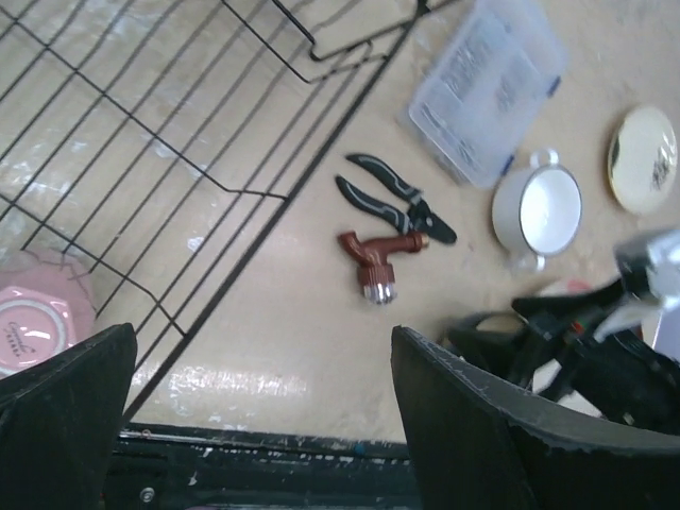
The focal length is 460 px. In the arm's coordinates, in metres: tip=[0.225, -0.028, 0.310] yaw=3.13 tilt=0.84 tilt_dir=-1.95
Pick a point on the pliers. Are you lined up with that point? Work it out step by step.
Pliers: at (420, 220)
Going straight down, the gripper lands at: (153, 261)
Gap right in the picture: about 0.297 m
Gap up in the picture: about 0.042 m
Picture right, in the arm's axes = (cos(yaw), sin(yaw)) = (cos(3.13), sin(3.13)) = (-1.000, 0.012)
Picture up, in the arm's axes = (-sin(yaw), cos(yaw)) = (-0.012, -1.000)
Move = gap right * picture right + gap up * picture up = 0.297 * (-1.000, 0.012) + 0.042 * (-0.012, -1.000) = (-0.298, -0.038) m
New position = tip + move = (0.225, -0.028) + (-0.298, -0.038) = (-0.073, -0.066) m
Distance to move = sqrt((-0.298)^2 + (-0.038)^2) = 0.300 m
Lined up (within 0.02 m)? 0.300 >= 0.02, so no
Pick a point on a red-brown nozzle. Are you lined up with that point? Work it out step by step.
Red-brown nozzle: at (370, 252)
Going straight down, the gripper lands at: (153, 261)
Gap right in the picture: about 0.223 m
Gap up in the picture: about 0.008 m
Picture right, in the arm's axes = (cos(yaw), sin(yaw)) = (cos(3.13), sin(3.13)) = (-1.000, 0.012)
Picture up, in the arm's axes = (-sin(yaw), cos(yaw)) = (-0.012, -1.000)
Move = gap right * picture right + gap up * picture up = 0.223 * (-1.000, 0.012) + 0.008 * (-0.012, -1.000) = (-0.223, -0.005) m
New position = tip + move = (0.225, -0.028) + (-0.223, -0.005) = (0.002, -0.033) m
Distance to move = sqrt((-0.223)^2 + (-0.005)^2) = 0.223 m
Lined up (within 0.02 m)? 0.223 >= 0.02, so no
